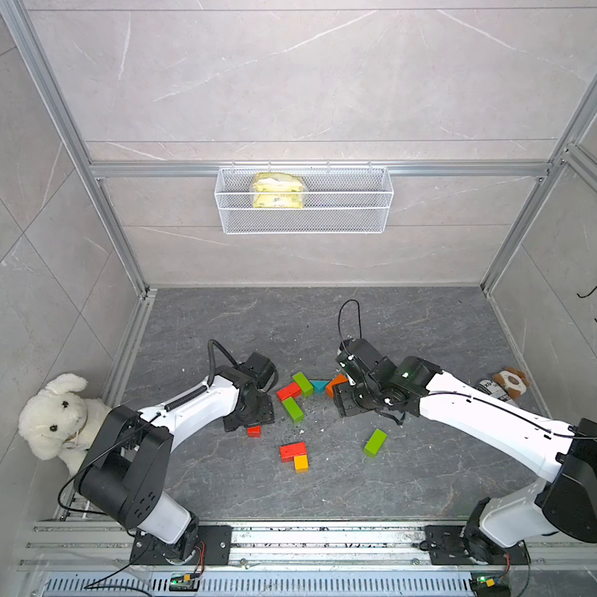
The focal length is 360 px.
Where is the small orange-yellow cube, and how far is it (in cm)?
(301, 463), 83.6 cm
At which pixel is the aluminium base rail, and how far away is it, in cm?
(71, 559), 73.6 cm
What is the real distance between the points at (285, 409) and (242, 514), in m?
0.26
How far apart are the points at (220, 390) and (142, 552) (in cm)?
42.8
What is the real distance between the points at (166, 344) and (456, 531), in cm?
87.8
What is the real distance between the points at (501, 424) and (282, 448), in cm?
51.7
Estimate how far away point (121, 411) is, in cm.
48.8
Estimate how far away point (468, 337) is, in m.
1.11
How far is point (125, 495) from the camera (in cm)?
44.3
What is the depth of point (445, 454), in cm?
87.6
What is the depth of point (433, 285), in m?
1.25
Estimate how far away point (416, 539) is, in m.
0.77
